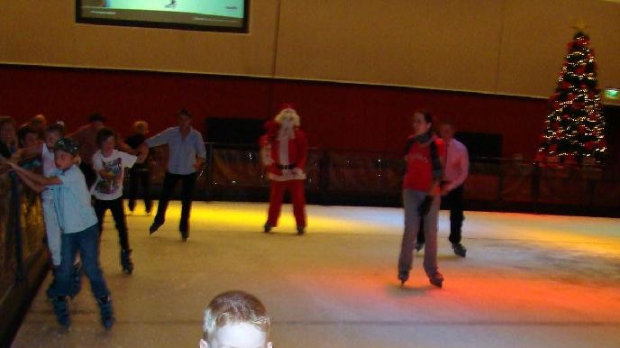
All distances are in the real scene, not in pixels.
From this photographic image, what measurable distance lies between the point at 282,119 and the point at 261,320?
882cm

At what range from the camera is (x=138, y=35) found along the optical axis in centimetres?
1941

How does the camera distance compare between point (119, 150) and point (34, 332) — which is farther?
point (119, 150)

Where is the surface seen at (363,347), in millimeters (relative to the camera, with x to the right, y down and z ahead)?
(369, 1193, 5309)

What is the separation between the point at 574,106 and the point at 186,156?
43.4 feet

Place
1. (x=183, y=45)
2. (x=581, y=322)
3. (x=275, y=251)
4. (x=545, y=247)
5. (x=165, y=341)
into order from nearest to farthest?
1. (x=165, y=341)
2. (x=581, y=322)
3. (x=275, y=251)
4. (x=545, y=247)
5. (x=183, y=45)

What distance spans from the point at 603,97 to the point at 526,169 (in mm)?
6552

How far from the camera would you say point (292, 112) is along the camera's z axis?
35.5ft

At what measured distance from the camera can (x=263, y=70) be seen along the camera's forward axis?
20203 millimetres

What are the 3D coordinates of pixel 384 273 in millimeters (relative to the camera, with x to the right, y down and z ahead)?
(790, 1058, 8195)

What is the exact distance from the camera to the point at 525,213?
17.2m

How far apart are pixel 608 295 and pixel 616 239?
5.74 meters

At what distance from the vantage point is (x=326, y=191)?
16516mm

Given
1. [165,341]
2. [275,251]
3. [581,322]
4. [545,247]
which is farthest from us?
[545,247]

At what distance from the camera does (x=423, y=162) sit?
7.13 meters

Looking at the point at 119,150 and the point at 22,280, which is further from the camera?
the point at 119,150

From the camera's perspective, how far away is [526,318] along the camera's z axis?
20.8ft

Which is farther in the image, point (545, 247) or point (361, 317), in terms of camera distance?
point (545, 247)

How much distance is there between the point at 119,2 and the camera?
19000 mm

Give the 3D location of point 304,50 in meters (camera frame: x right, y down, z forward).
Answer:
(-0.15, -3.24, 20.33)

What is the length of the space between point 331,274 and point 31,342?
352 cm

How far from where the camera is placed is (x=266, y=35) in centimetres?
2002

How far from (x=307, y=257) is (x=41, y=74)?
41.9 feet
